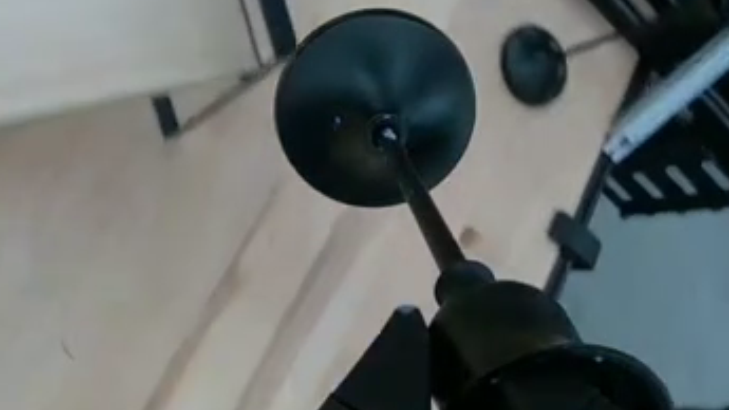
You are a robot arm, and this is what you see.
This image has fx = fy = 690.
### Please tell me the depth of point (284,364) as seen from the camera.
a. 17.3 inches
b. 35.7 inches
a

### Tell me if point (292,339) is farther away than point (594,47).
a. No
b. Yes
a

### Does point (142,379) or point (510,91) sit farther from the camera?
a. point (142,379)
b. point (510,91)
b

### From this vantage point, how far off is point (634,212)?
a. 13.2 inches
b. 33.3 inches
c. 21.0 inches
b

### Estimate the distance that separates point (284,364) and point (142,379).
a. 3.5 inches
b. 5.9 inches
a

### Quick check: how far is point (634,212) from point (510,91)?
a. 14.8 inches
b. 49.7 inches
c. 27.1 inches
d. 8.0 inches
a

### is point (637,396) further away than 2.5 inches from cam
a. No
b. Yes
b

